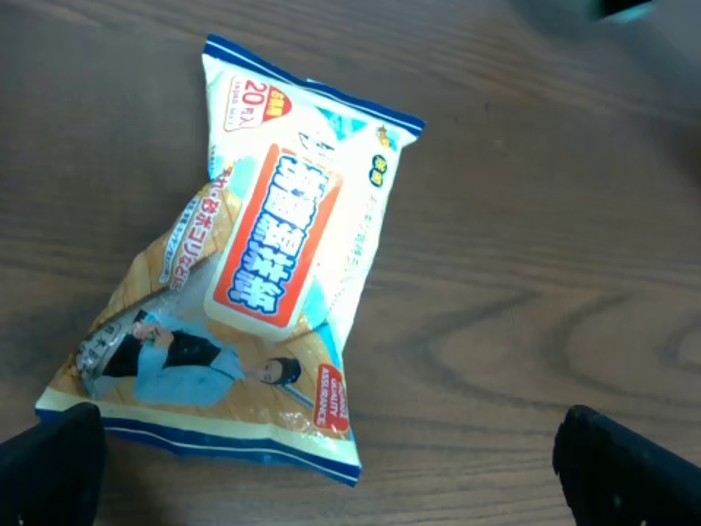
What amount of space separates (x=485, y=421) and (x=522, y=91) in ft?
0.94

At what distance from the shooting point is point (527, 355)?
298 millimetres

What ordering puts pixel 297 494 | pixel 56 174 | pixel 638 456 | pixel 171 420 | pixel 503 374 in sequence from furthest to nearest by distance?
1. pixel 503 374
2. pixel 56 174
3. pixel 297 494
4. pixel 171 420
5. pixel 638 456

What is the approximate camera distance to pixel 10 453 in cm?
6.9

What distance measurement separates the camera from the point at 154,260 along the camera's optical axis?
20.7 cm

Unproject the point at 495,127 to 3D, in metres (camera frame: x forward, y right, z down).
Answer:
(0.382, 0.115, -0.107)

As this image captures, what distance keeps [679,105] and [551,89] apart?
0.16 metres

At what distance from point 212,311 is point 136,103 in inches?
6.11

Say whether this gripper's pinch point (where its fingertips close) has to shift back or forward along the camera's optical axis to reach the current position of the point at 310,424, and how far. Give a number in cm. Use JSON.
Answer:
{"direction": "forward", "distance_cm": 10.4}

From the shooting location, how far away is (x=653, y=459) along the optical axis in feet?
0.23

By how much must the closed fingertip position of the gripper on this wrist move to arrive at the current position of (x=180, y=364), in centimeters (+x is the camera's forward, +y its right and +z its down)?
(10.4, -6.7, 1.0)

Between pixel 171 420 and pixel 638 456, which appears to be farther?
pixel 171 420

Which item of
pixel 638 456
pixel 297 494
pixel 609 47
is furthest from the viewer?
pixel 609 47

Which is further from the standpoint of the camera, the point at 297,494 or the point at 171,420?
the point at 297,494

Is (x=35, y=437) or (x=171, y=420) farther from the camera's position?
(x=171, y=420)

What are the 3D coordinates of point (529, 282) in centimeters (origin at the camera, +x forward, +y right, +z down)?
(32.4, 12.0, 1.3)

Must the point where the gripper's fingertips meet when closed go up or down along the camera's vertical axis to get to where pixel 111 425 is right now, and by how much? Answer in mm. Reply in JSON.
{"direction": "down", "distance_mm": 33}

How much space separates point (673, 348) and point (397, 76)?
281mm

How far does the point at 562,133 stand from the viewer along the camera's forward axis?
1.335 ft

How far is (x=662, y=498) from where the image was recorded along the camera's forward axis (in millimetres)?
67

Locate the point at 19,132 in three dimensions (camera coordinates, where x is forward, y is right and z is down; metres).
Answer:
(0.250, -0.182, -0.072)

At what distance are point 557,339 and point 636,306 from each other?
82 millimetres

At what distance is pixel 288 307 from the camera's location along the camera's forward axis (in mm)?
228

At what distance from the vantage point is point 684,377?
1.092 ft

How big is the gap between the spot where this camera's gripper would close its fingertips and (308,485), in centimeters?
14.9

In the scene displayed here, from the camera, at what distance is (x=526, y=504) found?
25.7cm

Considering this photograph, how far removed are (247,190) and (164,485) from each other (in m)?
0.14
